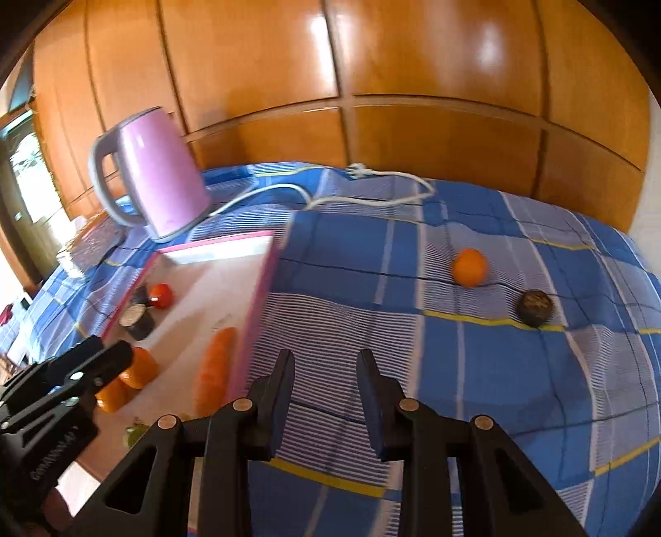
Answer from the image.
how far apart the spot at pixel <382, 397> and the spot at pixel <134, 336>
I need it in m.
0.267 meters

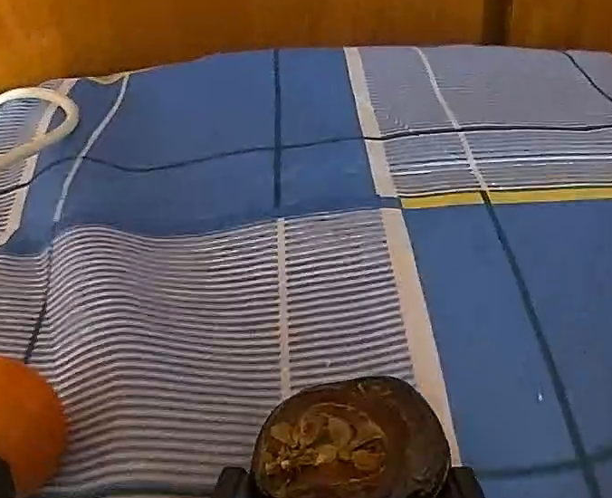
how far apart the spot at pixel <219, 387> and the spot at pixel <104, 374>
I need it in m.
0.039 meters

